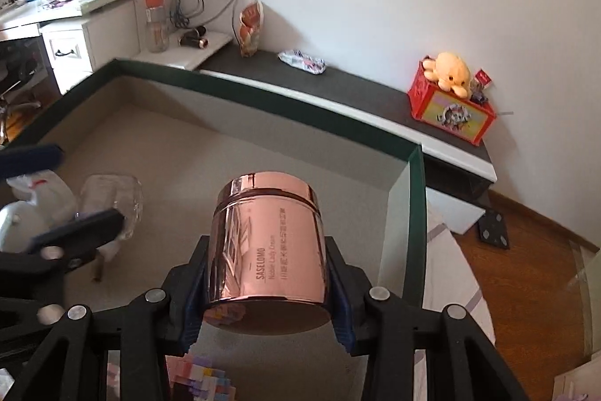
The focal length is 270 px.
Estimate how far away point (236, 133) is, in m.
0.230
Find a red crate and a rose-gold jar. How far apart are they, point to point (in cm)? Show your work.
Red crate: at (452, 109), depth ≈ 79.5 cm
Rose-gold jar: at (270, 253), depth ≈ 8.4 cm
Offset in the image plane ≈ 72.3 cm
Depth offset = 79.5 - 8.4 = 71.1 cm
Distance = √(offset in the image plane² + depth offset²) = √(72.3² + 71.1²) = 101.4 cm
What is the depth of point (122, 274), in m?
0.145
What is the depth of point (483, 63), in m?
0.784
